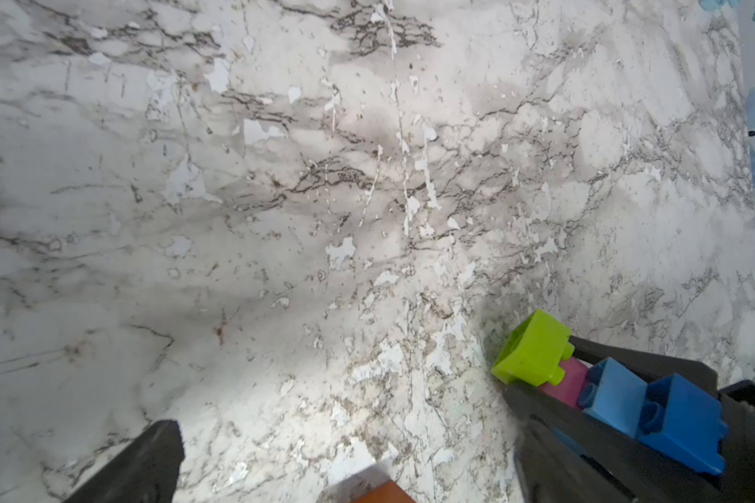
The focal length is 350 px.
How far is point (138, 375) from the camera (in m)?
0.12
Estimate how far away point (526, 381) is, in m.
0.18
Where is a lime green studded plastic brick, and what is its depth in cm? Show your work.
Pixel: (537, 346)
Endpoints: (523, 380), (556, 320)
Apparent span = √((556 - 523)² + (380 - 320)²) = 68 px
Actual span ≈ 3.4 cm
Depth = focal length · actual span / apparent span = 350 · 3.4 / 68 = 17.5 cm
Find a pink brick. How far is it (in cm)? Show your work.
Pixel: (565, 392)
Endpoints: (556, 398), (577, 359)
Apparent span = √((577 - 556)² + (398 - 359)²) = 44 px
Actual span ≈ 2.1 cm
Depth = focal length · actual span / apparent span = 350 · 2.1 / 44 = 16.7 cm
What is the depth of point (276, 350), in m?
0.14
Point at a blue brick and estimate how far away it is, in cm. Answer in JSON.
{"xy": [683, 429], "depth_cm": 14.6}
